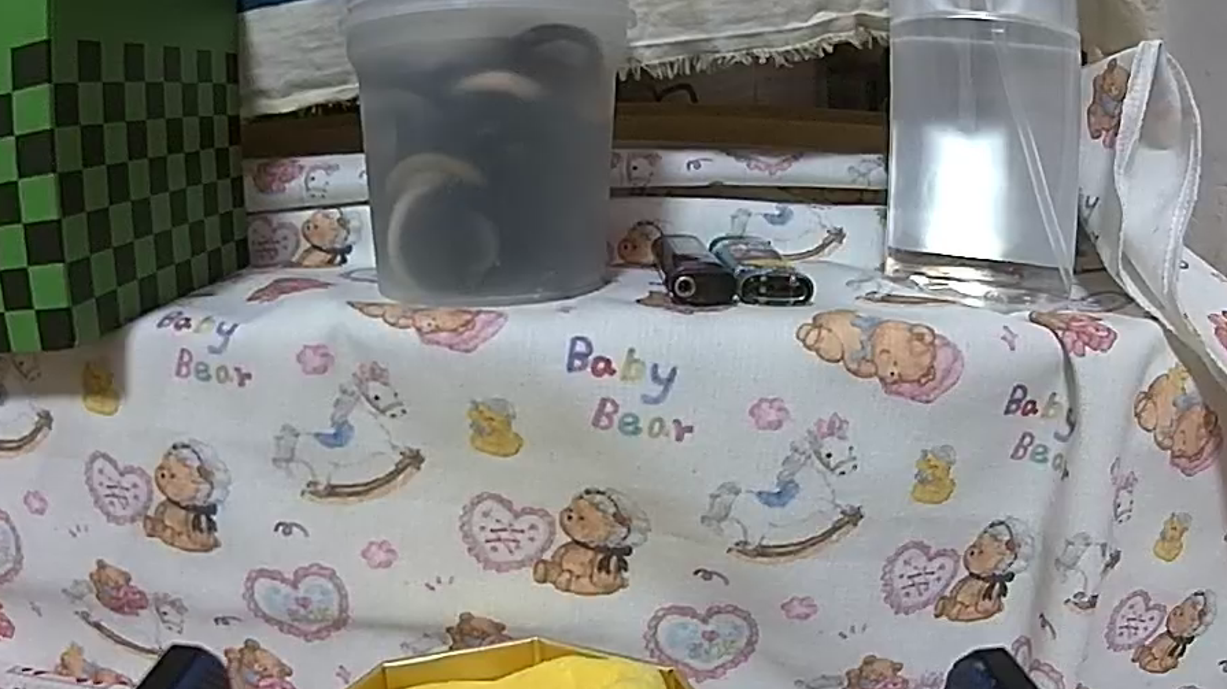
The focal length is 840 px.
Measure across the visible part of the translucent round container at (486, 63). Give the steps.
Real size ≈ 7.8 cm
Edge pixels: (364, 137), (612, 123)
Size in pixels = √((612 - 364)² + (137 - 123)²) = 248 px
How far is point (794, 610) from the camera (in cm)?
24.9
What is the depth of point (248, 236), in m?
0.33
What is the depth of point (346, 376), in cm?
24.0
